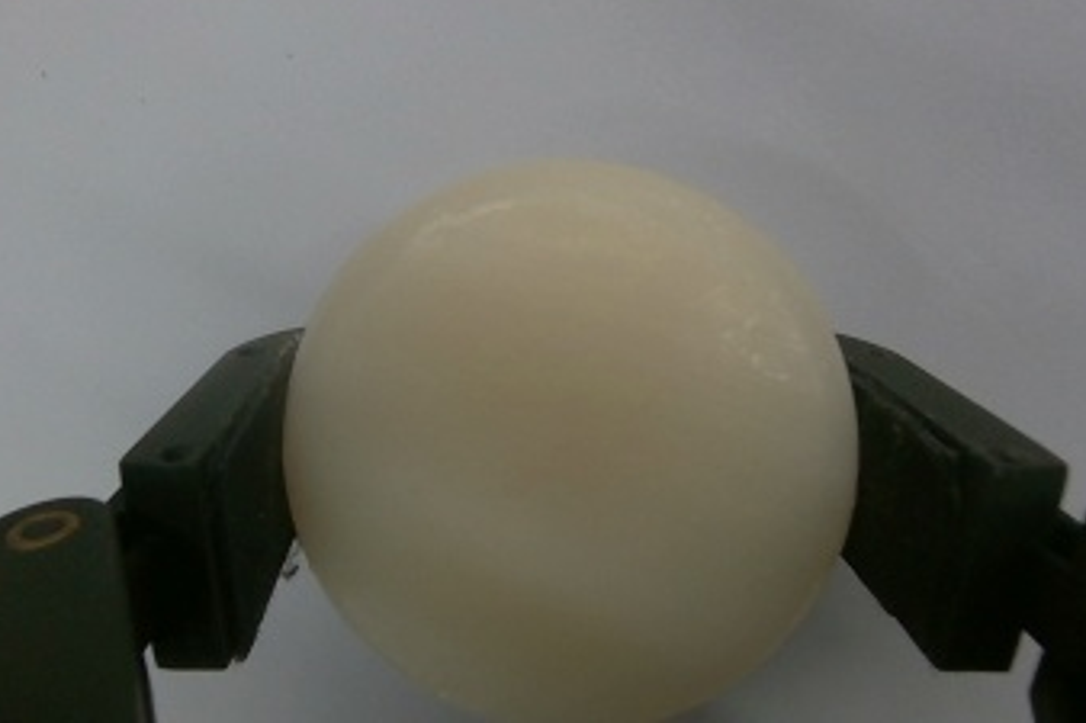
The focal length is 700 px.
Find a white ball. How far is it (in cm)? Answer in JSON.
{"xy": [570, 432], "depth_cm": 7.5}
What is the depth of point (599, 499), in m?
0.076
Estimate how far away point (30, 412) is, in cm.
12.0
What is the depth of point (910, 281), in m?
0.103
